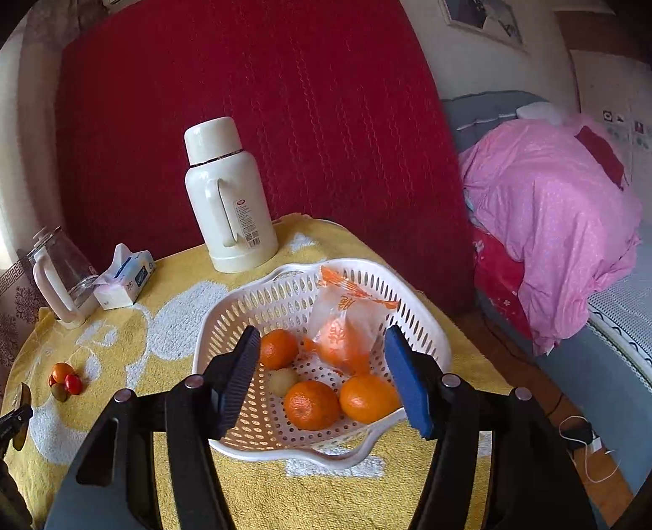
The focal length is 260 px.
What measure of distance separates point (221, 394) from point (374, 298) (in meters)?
0.17

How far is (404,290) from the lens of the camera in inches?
7.46

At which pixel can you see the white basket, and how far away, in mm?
(234,314), 226 mm

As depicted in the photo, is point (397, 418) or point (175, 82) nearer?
point (397, 418)

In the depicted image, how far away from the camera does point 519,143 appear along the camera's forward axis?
890mm

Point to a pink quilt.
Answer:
(554, 242)

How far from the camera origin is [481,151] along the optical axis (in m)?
1.07

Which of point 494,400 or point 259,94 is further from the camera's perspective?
point 259,94

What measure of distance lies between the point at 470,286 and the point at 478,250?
0.18m

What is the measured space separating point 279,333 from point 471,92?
1747 millimetres

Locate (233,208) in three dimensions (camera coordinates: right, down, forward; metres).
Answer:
(-0.134, -0.082, 0.353)

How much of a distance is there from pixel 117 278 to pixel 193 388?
0.44 metres

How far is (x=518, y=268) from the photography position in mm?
809

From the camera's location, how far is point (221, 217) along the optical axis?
336mm

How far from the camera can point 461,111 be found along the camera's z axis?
1.10 meters

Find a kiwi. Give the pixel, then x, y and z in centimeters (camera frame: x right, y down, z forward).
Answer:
(282, 380), at (-3.5, 9.5, 19.5)

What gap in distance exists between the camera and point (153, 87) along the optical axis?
0.66m

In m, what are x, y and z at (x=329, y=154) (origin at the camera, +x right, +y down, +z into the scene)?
(0.014, -0.401, 0.877)

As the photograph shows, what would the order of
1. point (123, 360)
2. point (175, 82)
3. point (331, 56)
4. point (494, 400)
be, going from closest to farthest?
point (494, 400)
point (123, 360)
point (175, 82)
point (331, 56)

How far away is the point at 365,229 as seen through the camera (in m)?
0.96
